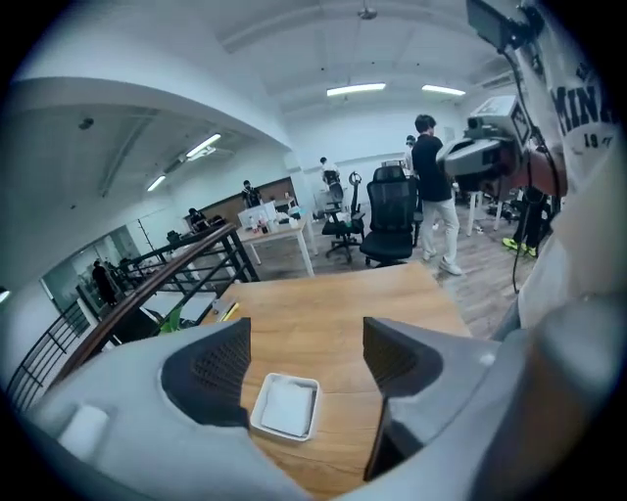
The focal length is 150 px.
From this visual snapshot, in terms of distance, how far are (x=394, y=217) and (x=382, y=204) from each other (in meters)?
0.213

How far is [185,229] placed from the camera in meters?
4.855

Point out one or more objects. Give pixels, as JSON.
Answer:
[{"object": "flat white packet", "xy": [291, 404]}, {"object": "small white square container", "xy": [263, 416]}]

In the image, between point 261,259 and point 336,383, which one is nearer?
point 336,383

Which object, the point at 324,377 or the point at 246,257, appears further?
the point at 246,257

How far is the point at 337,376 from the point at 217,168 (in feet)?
18.833

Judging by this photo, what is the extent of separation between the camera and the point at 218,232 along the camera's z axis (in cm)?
109.1

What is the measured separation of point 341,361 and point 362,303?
213mm

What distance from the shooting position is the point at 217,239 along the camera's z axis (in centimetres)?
106.1

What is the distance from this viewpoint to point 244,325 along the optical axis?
3.06 inches

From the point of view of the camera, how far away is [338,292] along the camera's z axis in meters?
0.573

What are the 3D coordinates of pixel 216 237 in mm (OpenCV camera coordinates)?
(-750, -90, 1043)

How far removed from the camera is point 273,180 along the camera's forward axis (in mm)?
4339

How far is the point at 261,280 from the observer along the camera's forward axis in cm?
217.2

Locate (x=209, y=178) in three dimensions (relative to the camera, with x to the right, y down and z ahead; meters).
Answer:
(-3.470, -2.379, 4.159)

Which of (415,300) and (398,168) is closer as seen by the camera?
(415,300)

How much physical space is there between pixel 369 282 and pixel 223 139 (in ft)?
16.690

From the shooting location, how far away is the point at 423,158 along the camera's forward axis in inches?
47.44
